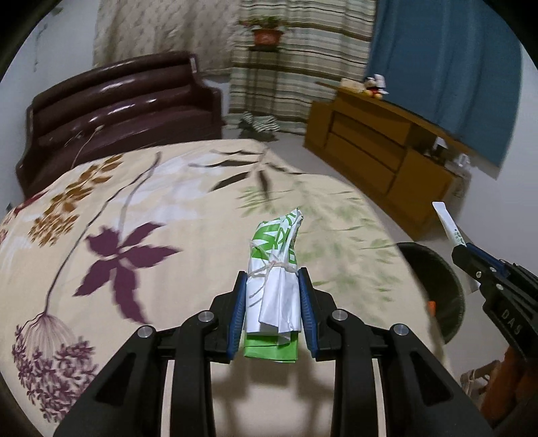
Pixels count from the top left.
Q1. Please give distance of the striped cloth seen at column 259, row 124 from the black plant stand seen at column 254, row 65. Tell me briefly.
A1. Around 65.1 centimetres.

